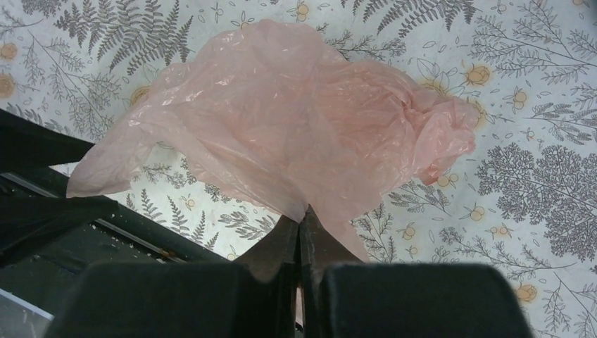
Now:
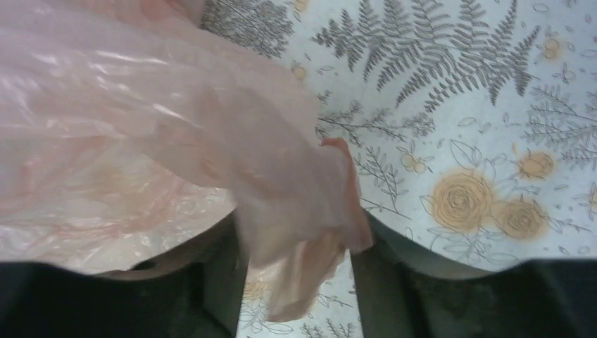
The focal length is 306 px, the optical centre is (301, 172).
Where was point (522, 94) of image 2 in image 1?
[469, 23]
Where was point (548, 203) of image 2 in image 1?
[486, 103]
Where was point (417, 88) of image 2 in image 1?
[393, 19]
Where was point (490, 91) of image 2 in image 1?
[446, 21]
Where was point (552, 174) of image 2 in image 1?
[489, 81]
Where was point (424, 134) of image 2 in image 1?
[398, 54]
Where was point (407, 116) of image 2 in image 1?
[385, 41]
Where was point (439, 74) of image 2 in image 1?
[409, 8]
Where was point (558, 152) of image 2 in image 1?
[493, 65]
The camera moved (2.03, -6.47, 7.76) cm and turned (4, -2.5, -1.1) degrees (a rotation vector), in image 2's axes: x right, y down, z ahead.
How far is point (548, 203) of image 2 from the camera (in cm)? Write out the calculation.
Same point in image 1: (486, 103)
Lens distortion: small
With the camera's turn undone = (486, 103) rotated by (-4, 2.5, 1.1) degrees = (503, 127)
Disparity in y = 127 − 203 = -76 px
Pixels from centre = 127 − 172 = -45 px
Depth = (focal length × move down − pixels from centre × move ahead) / disparity = (306 × (-6.47) − (-45) × 7.76) / (-76) = (-1979.82 − (-349.2)) / (-76) = -1630.62 / (-76) = 21.5 cm
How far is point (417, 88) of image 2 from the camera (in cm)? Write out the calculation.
Same point in image 1: (393, 19)
Lens distortion: small
With the camera's turn undone = (393, 19) rotated by (-4, 2.5, 1.1) degrees = (407, 45)
Disparity in y = 45 − 88 = -43 px
Pixels from centre = 45 − 172 = -127 px
Depth = (focal length × move down − pixels from centre × move ahead) / disparity = (306 × (-6.47) − (-127) × 7.76) / (-43) = (-1979.82 − (-985.52)) / (-43) = -994.3 / (-43) = 23.1 cm
